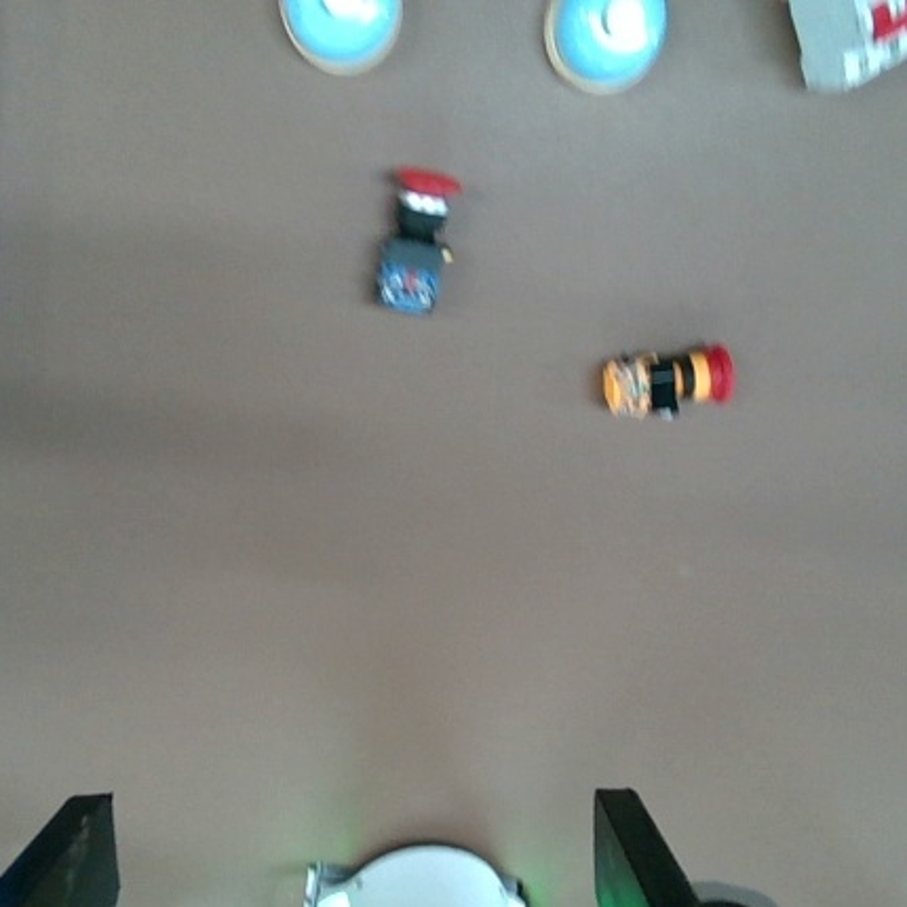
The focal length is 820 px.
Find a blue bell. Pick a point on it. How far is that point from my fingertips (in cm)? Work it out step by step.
Where the fingertips would meet: at (354, 806), depth ≈ 16.4 cm
Blue bell: at (602, 43), depth ≈ 43.0 cm
Forward = object depth − fingertip depth = 43.0 − 16.4 = 26.6 cm
Right of the fingertips ≈ 11.4 cm
Down from the fingertips ≈ -30.8 cm
Straight-line distance = √(forward² + right² + down²) = √(26.6² + 11.4² + (-30.8)²) = 42.3 cm
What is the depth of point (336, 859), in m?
0.698
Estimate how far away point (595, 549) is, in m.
0.595
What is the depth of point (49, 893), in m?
0.122
